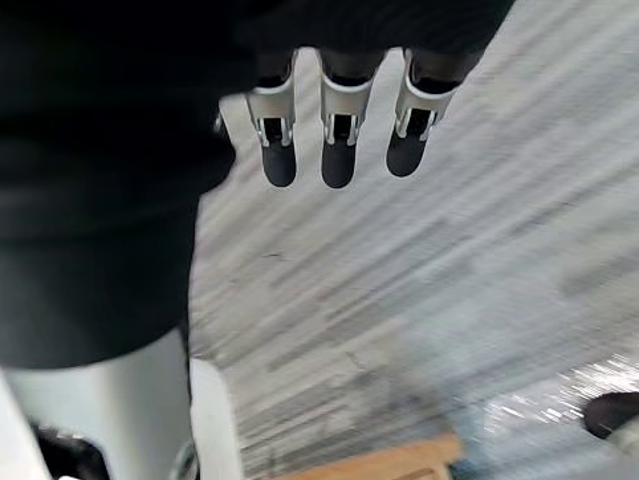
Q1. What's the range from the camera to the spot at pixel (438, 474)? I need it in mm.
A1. 508 mm.

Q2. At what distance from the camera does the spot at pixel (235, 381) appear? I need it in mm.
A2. 1001 mm.

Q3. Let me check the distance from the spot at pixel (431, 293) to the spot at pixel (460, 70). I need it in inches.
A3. 26.3 in.

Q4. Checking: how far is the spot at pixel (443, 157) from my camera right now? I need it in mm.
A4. 777 mm.

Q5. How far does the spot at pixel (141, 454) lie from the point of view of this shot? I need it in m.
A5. 0.067 m.

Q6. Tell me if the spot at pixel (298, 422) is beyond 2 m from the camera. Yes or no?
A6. No.

